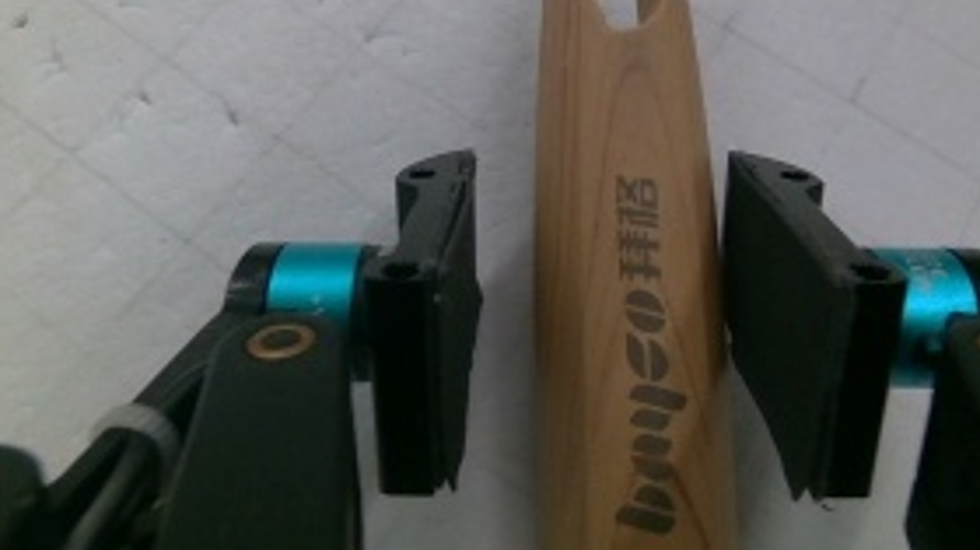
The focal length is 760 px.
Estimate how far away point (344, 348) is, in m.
0.067
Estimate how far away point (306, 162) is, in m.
0.116
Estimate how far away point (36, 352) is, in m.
0.104
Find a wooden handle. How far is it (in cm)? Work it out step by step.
Position in the image: (635, 362)
Edges: (537, 230), (712, 226)
Size in pixels = √((712 - 537)² + (230 - 226)²) = 175 px
Physical size ≈ 2.1 cm
Depth = focal length · physical size / size in pixels = 760 · 2.1 / 175 = 9.1 cm
